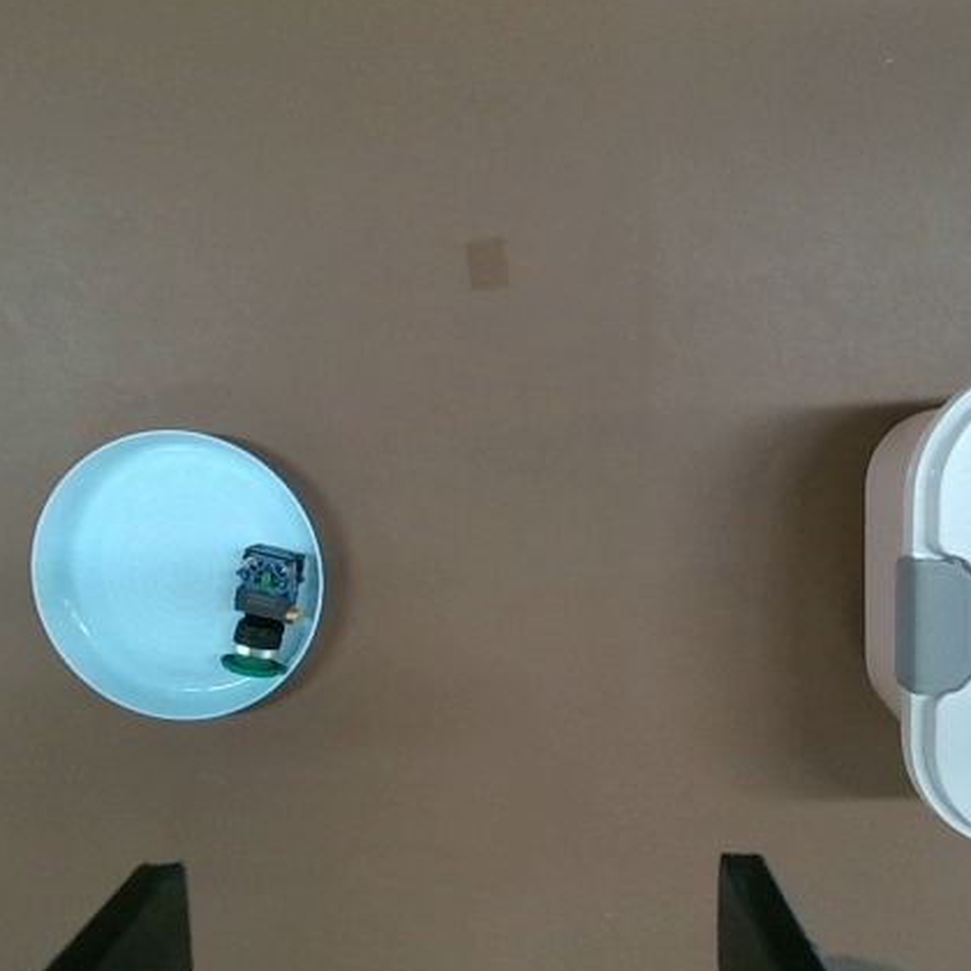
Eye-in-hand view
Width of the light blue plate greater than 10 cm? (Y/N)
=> Y
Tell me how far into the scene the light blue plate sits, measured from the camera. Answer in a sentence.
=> By my estimate, the light blue plate is 57.4 cm from the camera.
